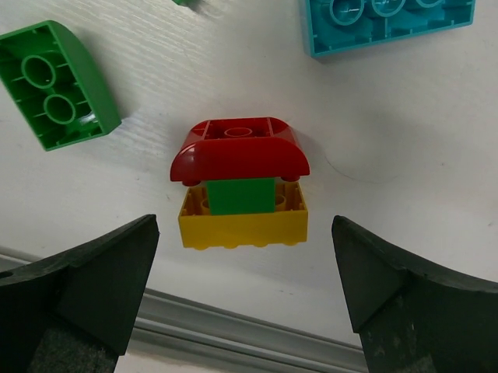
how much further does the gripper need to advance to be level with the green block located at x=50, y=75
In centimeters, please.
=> approx. 3.9cm
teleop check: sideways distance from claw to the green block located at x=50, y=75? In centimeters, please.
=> left 8.3cm
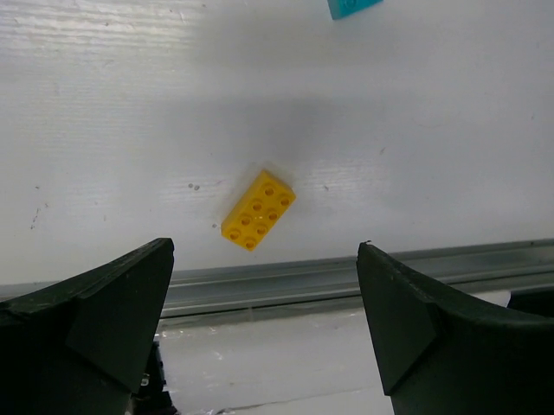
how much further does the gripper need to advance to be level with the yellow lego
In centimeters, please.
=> approx. 10.2cm
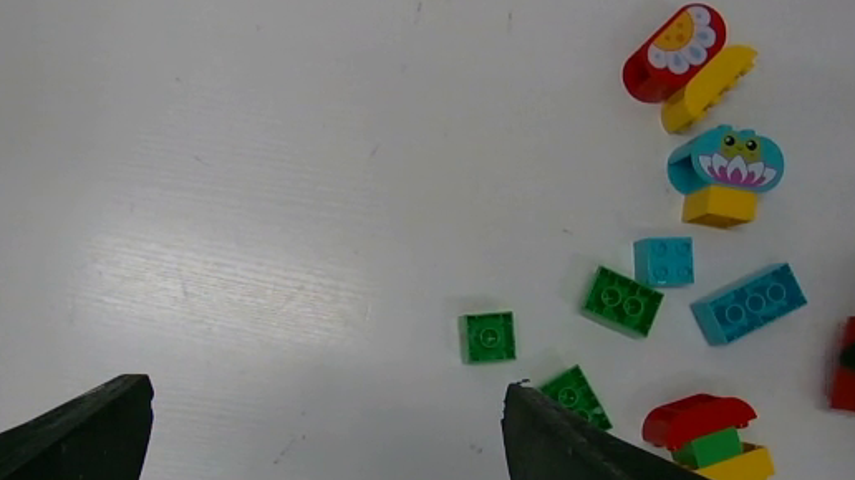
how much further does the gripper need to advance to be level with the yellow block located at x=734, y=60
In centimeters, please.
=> approx. 32.3cm
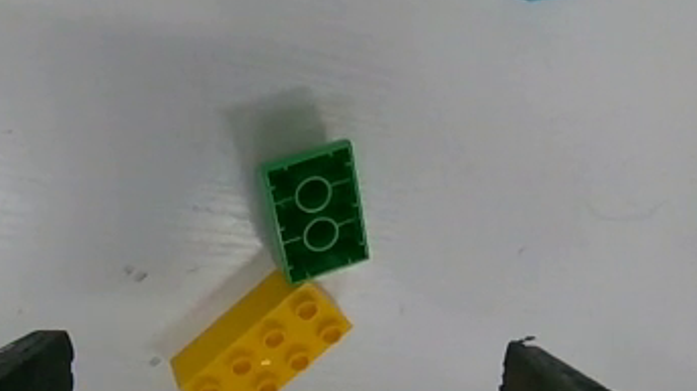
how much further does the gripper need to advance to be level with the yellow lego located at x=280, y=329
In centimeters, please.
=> approx. 8.7cm
